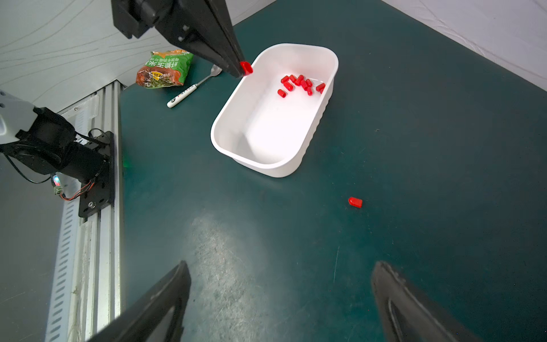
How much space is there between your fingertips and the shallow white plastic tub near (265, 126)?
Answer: approx. 0.332 meters
